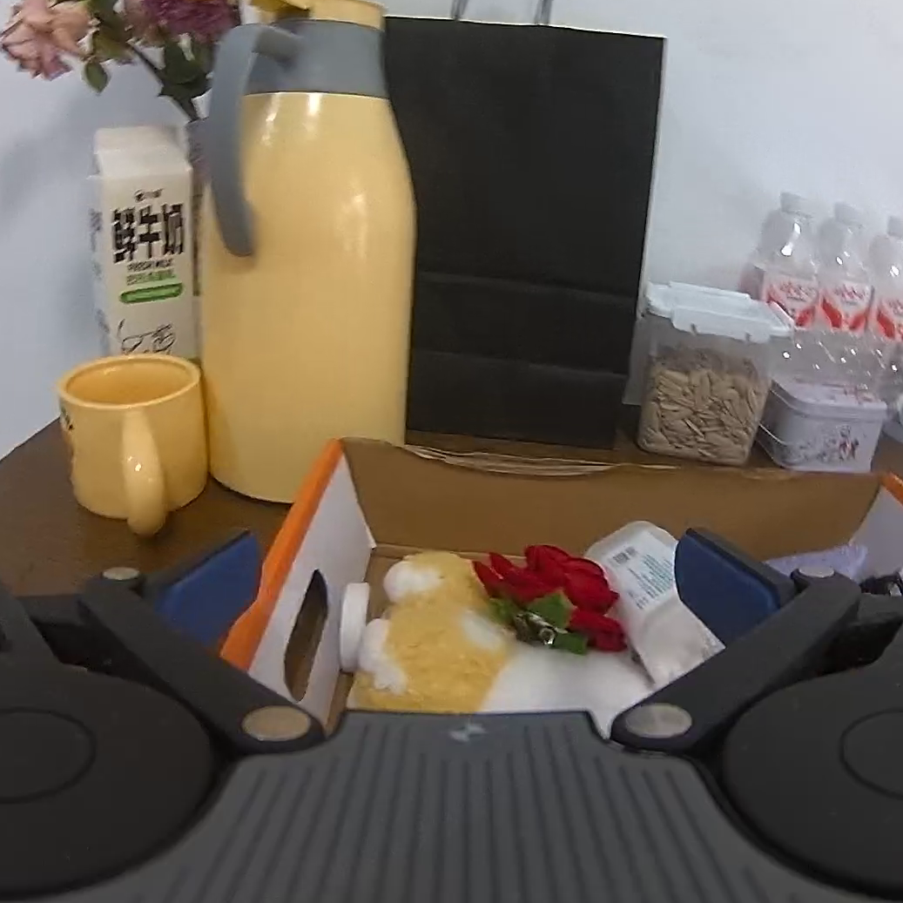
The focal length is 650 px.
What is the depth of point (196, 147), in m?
0.460
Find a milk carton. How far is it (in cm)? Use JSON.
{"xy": [142, 186], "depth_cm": 42.7}
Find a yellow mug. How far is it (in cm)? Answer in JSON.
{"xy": [132, 410], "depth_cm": 33.3}
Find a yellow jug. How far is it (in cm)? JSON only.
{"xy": [306, 245], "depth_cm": 35.3}
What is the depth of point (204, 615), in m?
0.109
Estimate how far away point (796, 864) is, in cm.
3.8
